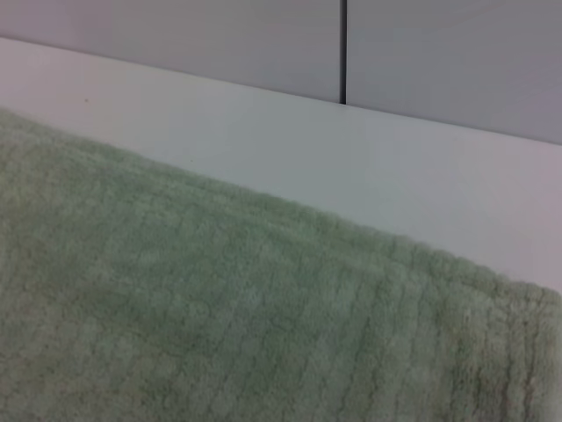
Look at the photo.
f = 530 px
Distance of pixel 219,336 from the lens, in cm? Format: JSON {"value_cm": 19.6}
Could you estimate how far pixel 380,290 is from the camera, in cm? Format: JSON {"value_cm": 20.3}
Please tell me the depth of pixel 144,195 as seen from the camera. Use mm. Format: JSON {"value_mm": 242}
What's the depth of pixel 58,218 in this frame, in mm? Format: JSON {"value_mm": 236}
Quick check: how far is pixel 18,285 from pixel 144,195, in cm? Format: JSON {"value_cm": 6.2}
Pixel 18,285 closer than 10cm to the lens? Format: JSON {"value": false}
